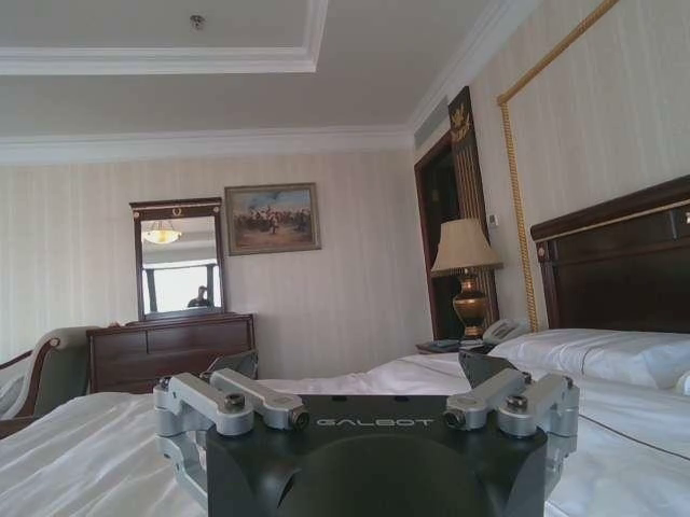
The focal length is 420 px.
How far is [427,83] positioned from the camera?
3239 millimetres

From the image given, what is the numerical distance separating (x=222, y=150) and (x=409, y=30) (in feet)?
6.195

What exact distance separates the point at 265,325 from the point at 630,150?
280.0cm

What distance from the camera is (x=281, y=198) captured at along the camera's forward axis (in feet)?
12.189

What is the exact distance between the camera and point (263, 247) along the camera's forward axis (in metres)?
3.643

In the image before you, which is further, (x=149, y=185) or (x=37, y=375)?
(x=149, y=185)

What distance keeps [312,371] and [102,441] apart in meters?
2.683

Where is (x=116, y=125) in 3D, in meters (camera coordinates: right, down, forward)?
(-1.791, -1.092, 3.356)

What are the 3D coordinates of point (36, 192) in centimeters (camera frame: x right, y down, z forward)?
(-248.4, -56.7, 341.2)

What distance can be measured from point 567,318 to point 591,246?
381mm

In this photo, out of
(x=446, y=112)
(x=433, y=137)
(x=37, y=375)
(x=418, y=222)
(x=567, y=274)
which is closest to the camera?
(x=567, y=274)

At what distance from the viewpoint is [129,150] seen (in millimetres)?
3558

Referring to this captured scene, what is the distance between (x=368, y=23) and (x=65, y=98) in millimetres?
2129

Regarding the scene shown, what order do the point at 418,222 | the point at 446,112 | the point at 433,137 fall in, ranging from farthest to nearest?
the point at 418,222, the point at 433,137, the point at 446,112

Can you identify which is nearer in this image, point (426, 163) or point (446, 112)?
point (446, 112)

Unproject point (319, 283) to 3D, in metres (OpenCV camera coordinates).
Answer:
(-0.183, 0.193, 3.687)

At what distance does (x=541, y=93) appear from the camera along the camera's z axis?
2.090 metres

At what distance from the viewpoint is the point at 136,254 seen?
11.215 ft

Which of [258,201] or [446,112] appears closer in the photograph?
[446,112]

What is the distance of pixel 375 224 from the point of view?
12.562ft

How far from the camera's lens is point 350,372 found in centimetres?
362.9

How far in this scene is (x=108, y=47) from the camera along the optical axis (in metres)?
2.569

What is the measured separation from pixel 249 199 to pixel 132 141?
3.595 feet
